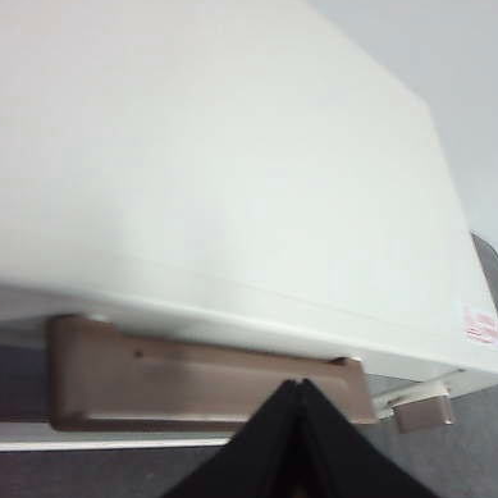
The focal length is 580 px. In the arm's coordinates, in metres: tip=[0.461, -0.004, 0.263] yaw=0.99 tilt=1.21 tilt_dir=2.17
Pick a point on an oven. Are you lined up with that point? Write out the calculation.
Oven: pixel (173, 179)
Spot straight below the gripper: (182, 472)
Offset right in the image ≈ -0.020 m
Offset up in the image ≈ 0.089 m
Image right, in the arm's axes = (cos(yaw), sin(yaw)) = (cos(0.99), sin(0.99)) = (0.549, 0.836)
Image up, in the arm's axes = (-sin(yaw), cos(yaw)) = (-0.836, 0.549)
Move = offset right × image right + offset up × image up = -0.020 × (0.549, 0.836) + 0.089 × (-0.836, 0.549) = (-0.085, 0.032) m
Goal = tip + move = (0.461, -0.004) + (-0.085, 0.032) = (0.376, 0.028) m
Length of the move = √((-0.085)² + 0.032²) = 0.091 m
Lined up (within 0.02 m)? 0.091 ≥ 0.02, so no
